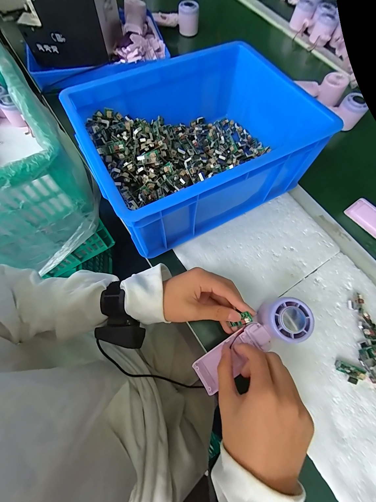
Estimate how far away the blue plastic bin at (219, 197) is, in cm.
35.0
